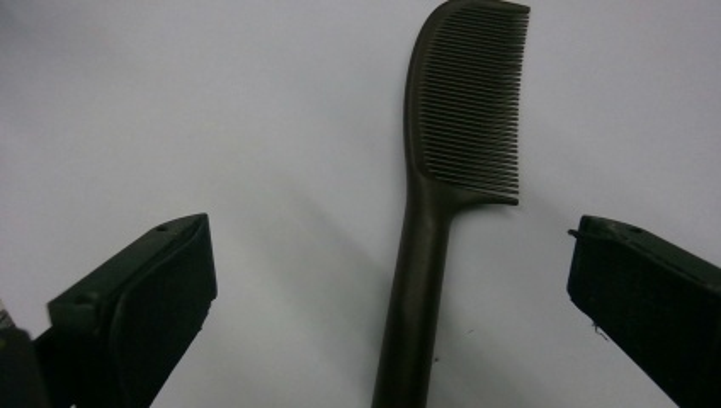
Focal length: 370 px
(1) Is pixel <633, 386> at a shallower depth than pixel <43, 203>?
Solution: yes
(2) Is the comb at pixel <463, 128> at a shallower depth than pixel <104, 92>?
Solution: yes
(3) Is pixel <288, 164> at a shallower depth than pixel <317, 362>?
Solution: no
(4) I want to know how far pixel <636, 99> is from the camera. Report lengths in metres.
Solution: 0.163 m
